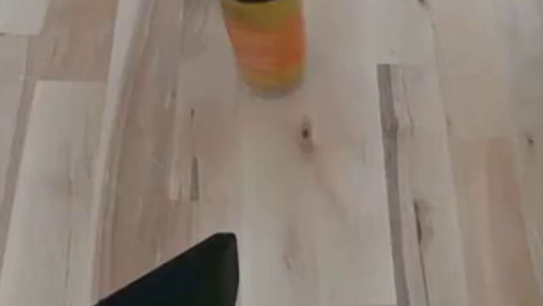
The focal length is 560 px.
Input: How far is the spot at pixel (74, 203) to the spot at pixel (217, 50) in cm?
Output: 13.6 centimetres.
Input: How far do you reckon the spot at pixel (377, 255) is from the spot at pixel (476, 193) in cm?
Output: 8.0 centimetres.
Input: the depth at the spot at pixel (217, 50) in cm?
Output: 39.1 centimetres.
Input: What distance separates the spot at pixel (500, 181) from the camera in cm?
Output: 35.1 centimetres.
